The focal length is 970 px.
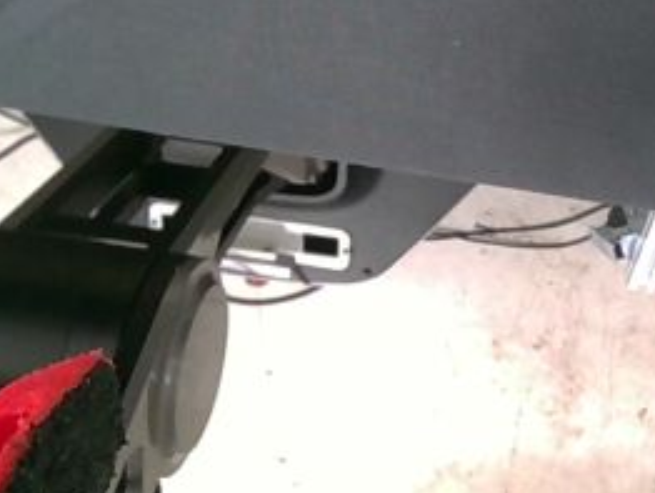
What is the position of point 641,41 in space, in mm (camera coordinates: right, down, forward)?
(65, -43, 192)

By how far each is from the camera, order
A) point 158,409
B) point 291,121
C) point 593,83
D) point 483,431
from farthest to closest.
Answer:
point 483,431, point 158,409, point 291,121, point 593,83

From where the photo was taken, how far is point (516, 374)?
1.546 meters

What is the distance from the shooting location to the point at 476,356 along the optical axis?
1.537m

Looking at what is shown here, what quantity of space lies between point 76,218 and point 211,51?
1.451 ft

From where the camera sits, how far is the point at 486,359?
1533mm

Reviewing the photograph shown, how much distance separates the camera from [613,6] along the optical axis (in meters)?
0.188

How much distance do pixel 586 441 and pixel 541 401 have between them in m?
0.127

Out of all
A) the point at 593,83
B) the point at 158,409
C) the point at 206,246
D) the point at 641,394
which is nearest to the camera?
the point at 593,83

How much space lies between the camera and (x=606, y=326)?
143.3 centimetres

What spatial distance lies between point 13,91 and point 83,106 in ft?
0.054

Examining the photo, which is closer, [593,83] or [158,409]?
[593,83]

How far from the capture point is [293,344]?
1597 mm

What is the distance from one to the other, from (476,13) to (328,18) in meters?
0.032

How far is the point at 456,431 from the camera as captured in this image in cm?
166.9

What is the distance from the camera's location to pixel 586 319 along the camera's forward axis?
1.433 meters

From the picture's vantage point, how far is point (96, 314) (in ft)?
1.773

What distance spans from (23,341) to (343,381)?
3.709 ft

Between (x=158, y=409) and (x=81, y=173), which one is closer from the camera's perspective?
(x=158, y=409)

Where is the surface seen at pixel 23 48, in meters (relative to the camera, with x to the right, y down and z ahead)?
(-0.067, -0.045, 0.227)

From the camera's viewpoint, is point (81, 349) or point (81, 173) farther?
point (81, 173)

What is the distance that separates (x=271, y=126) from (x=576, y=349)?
52.24 inches

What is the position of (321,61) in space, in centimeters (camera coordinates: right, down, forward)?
(-0.1, -4.1, 21.3)
